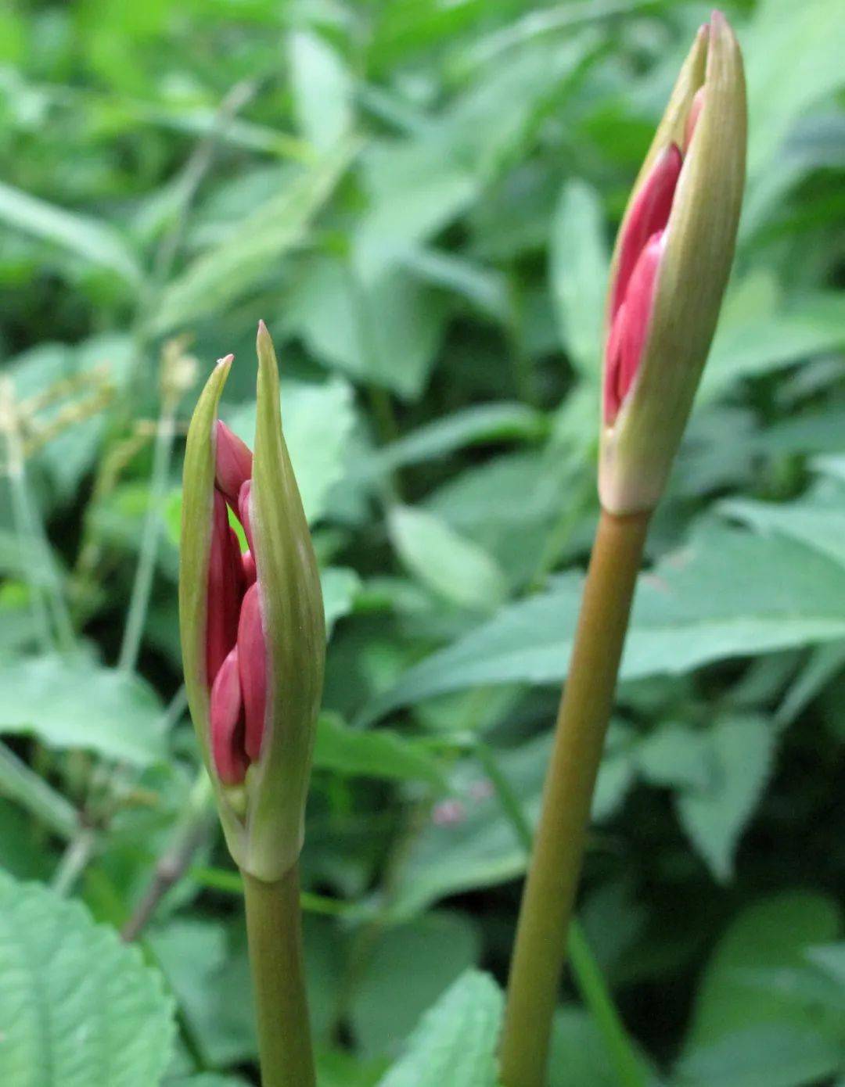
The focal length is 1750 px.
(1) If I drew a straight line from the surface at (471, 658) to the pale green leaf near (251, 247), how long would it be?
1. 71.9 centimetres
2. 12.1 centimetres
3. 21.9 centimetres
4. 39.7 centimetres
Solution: 2
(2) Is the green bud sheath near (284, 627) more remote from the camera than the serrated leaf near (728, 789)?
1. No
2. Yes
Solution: 1
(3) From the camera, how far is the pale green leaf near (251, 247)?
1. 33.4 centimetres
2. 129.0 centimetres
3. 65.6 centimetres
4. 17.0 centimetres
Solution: 1
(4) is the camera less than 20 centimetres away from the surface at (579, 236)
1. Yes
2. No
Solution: 2
